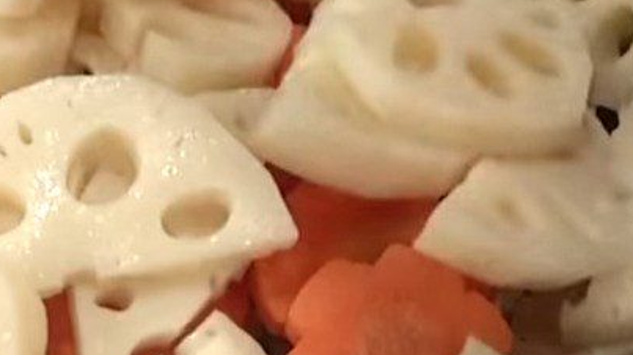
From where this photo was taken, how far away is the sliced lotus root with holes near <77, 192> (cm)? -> Approximately 45.9 cm.
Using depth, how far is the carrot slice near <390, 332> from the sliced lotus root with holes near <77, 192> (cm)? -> Approximately 5.7 cm.
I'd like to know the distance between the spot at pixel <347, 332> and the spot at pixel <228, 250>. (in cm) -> Approximately 2.3 cm.
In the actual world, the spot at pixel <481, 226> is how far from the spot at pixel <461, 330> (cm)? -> Approximately 1.7 cm.
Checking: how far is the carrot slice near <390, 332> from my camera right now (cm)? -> Approximately 43.8 cm.
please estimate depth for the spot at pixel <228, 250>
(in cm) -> Approximately 44.3 cm.
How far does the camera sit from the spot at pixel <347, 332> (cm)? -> Approximately 43.6 cm.
